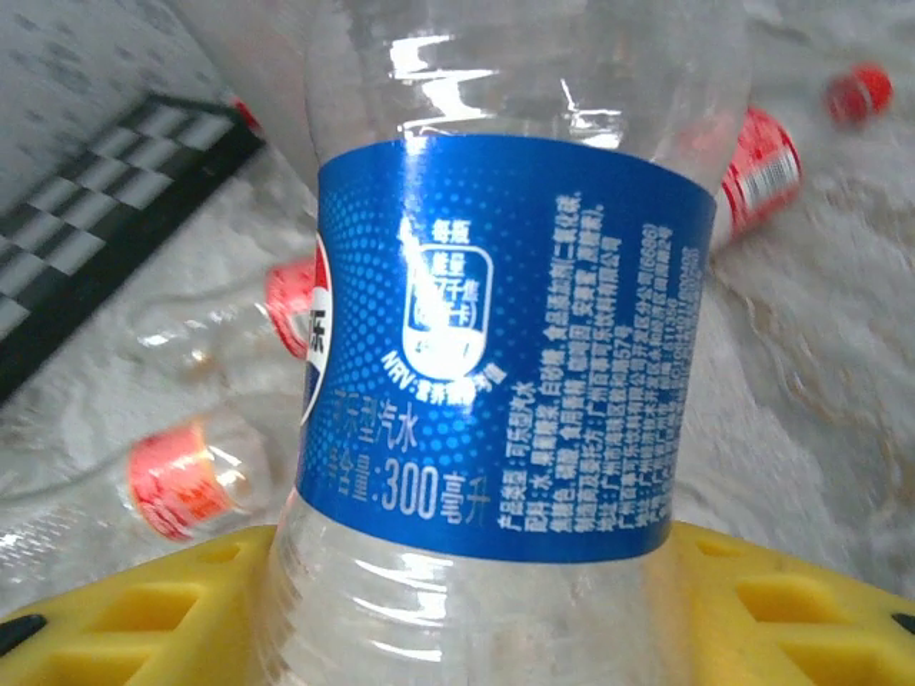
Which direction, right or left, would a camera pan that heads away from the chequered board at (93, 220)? Right.
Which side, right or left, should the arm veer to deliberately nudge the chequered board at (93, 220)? Left.
